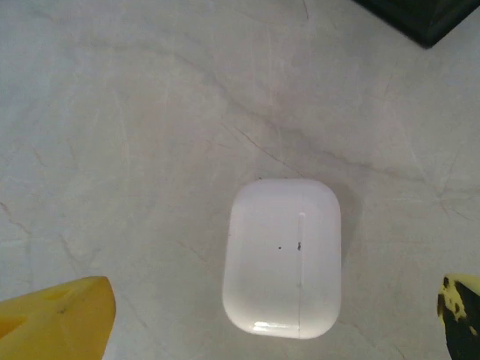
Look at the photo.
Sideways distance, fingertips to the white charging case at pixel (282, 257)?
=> Roughly 3 mm right.
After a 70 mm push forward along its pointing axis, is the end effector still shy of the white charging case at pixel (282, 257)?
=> No.
